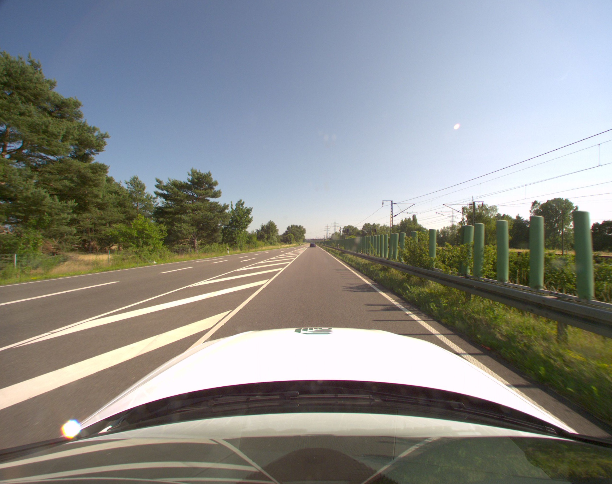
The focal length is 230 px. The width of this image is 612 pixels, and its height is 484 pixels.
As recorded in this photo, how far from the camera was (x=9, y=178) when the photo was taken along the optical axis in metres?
13.0

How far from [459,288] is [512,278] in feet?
9.10

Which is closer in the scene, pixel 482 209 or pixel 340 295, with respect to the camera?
pixel 340 295

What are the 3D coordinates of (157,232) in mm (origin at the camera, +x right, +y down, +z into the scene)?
(-14226, -748, 21280)

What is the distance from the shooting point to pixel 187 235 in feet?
95.6

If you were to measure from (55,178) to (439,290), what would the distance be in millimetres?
26956

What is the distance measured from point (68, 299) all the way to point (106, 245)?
33282 mm

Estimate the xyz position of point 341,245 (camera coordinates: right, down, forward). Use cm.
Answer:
(412, 57, 3004)

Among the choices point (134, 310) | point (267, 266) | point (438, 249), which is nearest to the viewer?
point (134, 310)

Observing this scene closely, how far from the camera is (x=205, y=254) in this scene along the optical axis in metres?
28.8

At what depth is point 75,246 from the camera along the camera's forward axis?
2420cm

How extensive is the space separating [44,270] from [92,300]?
34.8ft

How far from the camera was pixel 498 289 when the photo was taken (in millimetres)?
4078

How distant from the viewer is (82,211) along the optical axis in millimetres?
23240

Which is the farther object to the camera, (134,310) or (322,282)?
(322,282)

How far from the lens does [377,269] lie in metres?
11.7

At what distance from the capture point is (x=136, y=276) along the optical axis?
11.1m

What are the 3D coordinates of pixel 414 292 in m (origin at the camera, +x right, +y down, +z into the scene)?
(2.59, 1.26, 5.67)

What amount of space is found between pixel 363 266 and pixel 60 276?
1593cm

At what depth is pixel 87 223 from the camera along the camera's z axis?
94.8 ft

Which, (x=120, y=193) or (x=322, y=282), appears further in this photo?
(x=120, y=193)

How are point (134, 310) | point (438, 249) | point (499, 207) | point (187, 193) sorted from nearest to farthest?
point (134, 310), point (438, 249), point (187, 193), point (499, 207)

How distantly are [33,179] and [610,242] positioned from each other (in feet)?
315
